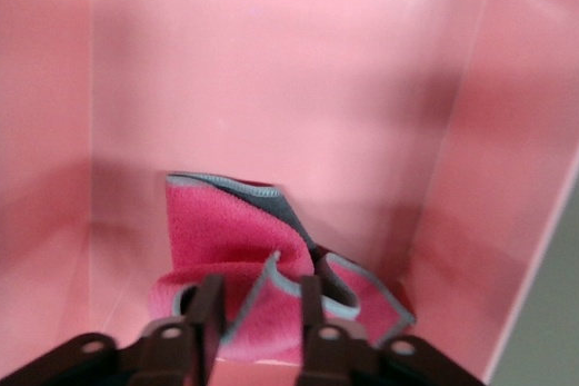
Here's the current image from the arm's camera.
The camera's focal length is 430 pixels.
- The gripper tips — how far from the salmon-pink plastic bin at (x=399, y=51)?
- ~164 millimeters.
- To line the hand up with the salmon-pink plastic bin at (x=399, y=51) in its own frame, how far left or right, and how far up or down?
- Right by 75 millimeters, up by 104 millimeters.
